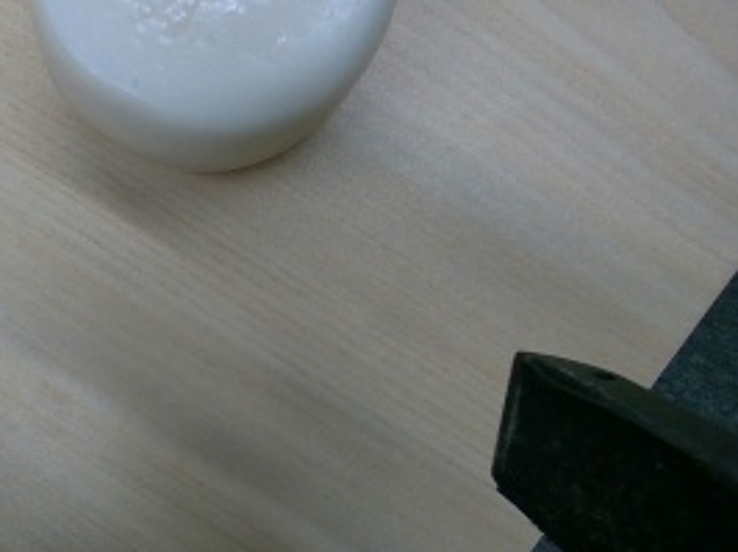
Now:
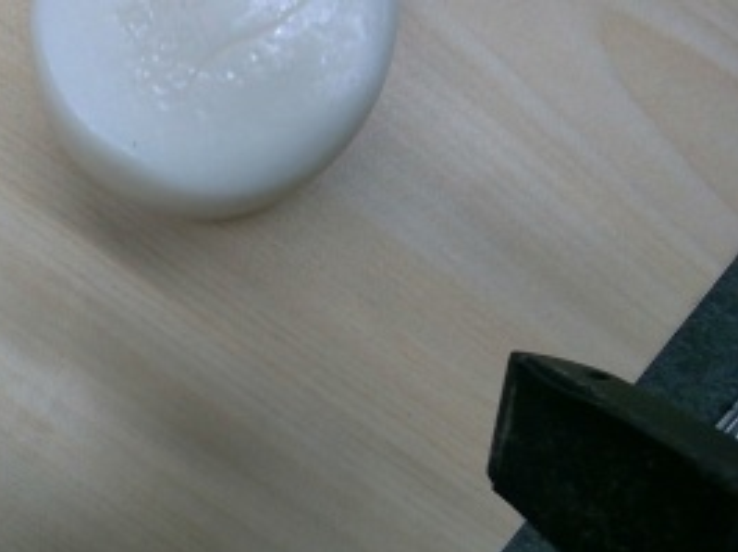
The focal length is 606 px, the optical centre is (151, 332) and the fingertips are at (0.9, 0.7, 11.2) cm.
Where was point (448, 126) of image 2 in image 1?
[469, 62]
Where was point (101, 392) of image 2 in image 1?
[120, 360]
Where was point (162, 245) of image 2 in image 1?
[175, 204]
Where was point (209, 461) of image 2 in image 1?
[235, 430]
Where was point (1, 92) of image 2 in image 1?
[8, 61]
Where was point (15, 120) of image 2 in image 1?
[23, 88]
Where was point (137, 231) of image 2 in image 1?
[149, 191]
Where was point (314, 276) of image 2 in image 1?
[336, 227]
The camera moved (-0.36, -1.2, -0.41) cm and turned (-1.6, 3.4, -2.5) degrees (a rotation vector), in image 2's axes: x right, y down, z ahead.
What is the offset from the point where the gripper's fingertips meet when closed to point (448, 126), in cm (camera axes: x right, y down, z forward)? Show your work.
Same point in image 1: (469, 62)
Lens distortion: small
With the camera's turn undone = (469, 62) rotated by (1.6, -3.4, 2.5) degrees = (440, 63)
Parallax in y = 63 - 126 = -63 px
Pixels from centre = 63 - 332 = -269 px
Depth = (focal length * move down - pixels from centre * move ahead) / parallax = (606 * (-1.2) - (-269) * (-0.41)) / (-63) = (-727.2 - 110.29) / (-63) = -837.49 / (-63) = 13.3 cm
Right of the camera = (x - centre x) * depth / focal length = (448 - 151) * 13.3 / 606 = 6.5 cm
Down from the camera = (y - centre y) * depth / focal length = (126 - 332) * 13.3 / 606 = -4.5 cm
From the fingertips = (right, down, depth) - fingertips = (6.5, -4.5, 13.3) - (0.9, 0.7, 11.2) = (5.6, -5.2, 2.1) cm
Is that point where the fingertips would close? no
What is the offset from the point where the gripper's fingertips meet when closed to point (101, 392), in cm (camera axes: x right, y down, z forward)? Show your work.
Same point in image 1: (120, 360)
Lens distortion: small
With the camera's turn undone = (120, 360) rotated by (1.6, -3.4, 2.5) degrees = (83, 341)
Parallax in y = 341 - 392 = -51 px
Pixels from centre = 341 - 332 = 9 px
Depth = (focal length * move down - pixels from centre * move ahead) / parallax = (606 * (-1.2) - 9 * (-0.41)) / (-51) = (-727.2 - (-3.69)) / (-51) = -723.51 / (-51) = 14.2 cm
Right of the camera = (x - centre x) * depth / focal length = (101 - 151) * 14.2 / 606 = -1.2 cm
Down from the camera = (y - centre y) * depth / focal length = (392 - 332) * 14.2 / 606 = 1.4 cm
From the fingertips = (right, down, depth) - fingertips = (-1.2, 1.4, 14.2) - (0.9, 0.7, 11.2) = (-2.1, 0.7, 3.0) cm
Is that point where the fingertips would close? no
